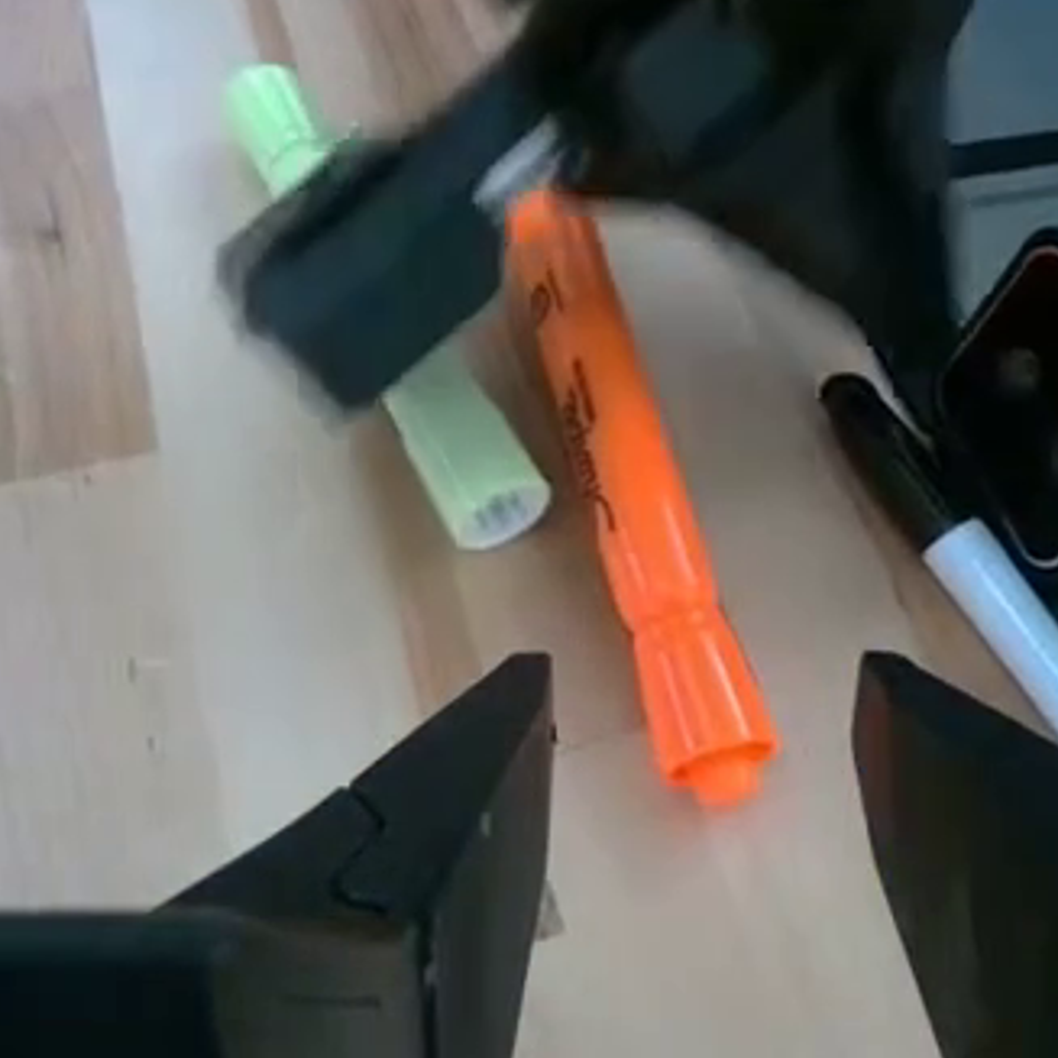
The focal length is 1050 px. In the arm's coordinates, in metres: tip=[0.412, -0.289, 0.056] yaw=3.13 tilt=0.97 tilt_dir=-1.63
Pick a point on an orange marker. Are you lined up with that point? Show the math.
Orange marker: at (616, 486)
Where the gripper would land, going straight down: (654, 878)
Offset right in the image ≈ -0.008 m
Offset up in the image ≈ 0.060 m
Image right, in the arm's axes = (cos(yaw), sin(yaw)) = (cos(3.13), sin(3.13)) = (-1.000, 0.012)
Image up, in the arm's axes = (-sin(yaw), cos(yaw)) = (-0.012, -1.000)
Move = offset right × image right + offset up × image up = -0.008 × (-1.000, 0.012) + 0.060 × (-0.012, -1.000) = (0.007, -0.060) m
New position = tip + move = (0.412, -0.289) + (0.007, -0.060) = (0.419, -0.349) m
Distance to move = √(0.007² + (-0.060)²) = 0.060 m
Lined up (within 0.02 m)? 0.060 ≥ 0.02, so no
